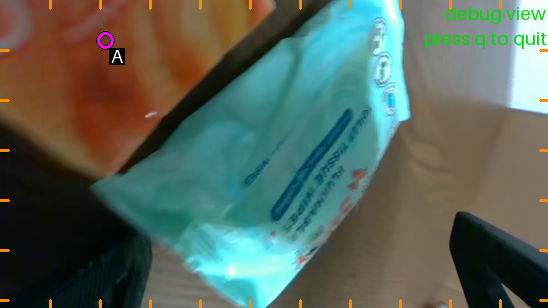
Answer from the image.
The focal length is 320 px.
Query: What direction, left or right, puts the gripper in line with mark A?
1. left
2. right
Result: 1.
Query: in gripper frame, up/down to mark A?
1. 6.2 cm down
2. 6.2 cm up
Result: 2.
